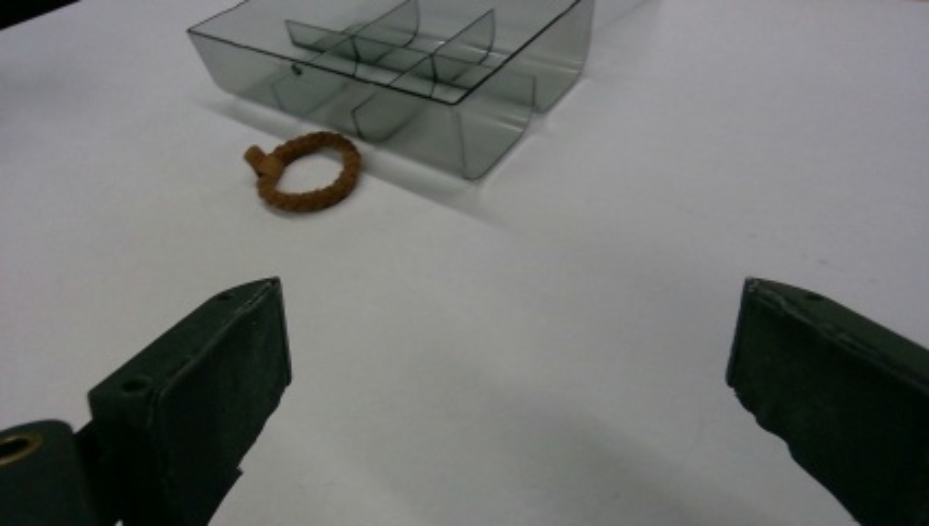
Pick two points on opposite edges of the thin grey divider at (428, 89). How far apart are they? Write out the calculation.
True size ≈ 19.7 cm
Opposite edges: (224, 89), (568, 89)
Size in pixels = 568 - 224 = 344 px
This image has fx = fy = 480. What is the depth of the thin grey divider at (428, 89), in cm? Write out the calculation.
Distance = focal length * true size / size in pixels = 480 * 19.7 / 344 = 27.5 cm
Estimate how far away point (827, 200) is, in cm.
18.7
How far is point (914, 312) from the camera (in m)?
0.15
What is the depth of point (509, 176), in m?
0.22
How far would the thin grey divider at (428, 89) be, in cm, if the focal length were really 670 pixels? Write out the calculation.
Distance = focal length * true size / size in pixels = 670 * 19.7 / 344 = 38.4 cm
